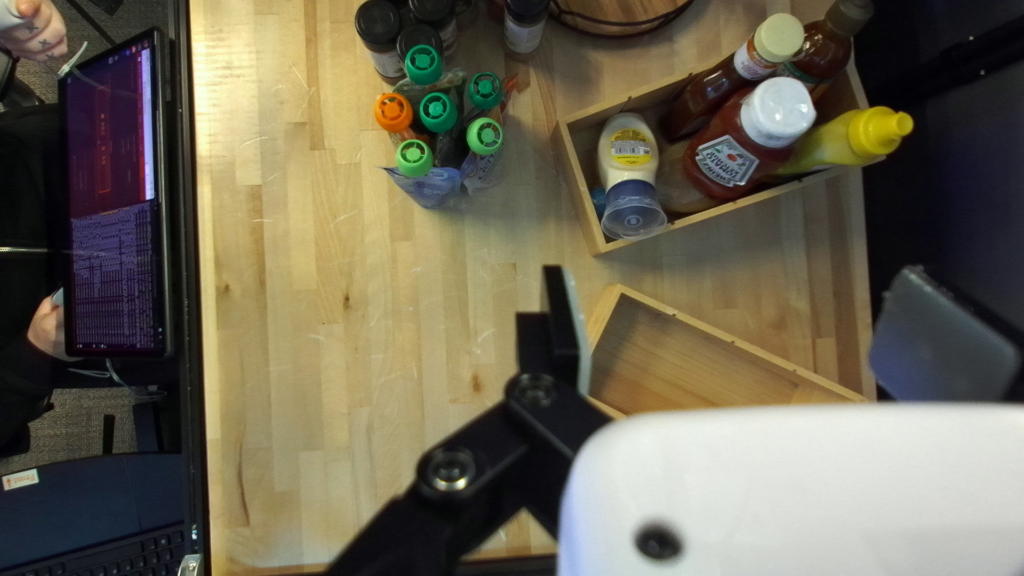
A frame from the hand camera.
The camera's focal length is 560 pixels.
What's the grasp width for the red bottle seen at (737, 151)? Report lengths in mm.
71 millimeters.
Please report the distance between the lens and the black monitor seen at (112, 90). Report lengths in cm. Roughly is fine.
65 centimeters.
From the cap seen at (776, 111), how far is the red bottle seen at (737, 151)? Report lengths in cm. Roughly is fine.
6 centimeters.
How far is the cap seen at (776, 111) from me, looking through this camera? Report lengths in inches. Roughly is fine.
17 inches.
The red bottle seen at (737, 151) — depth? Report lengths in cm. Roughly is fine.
50 centimeters.
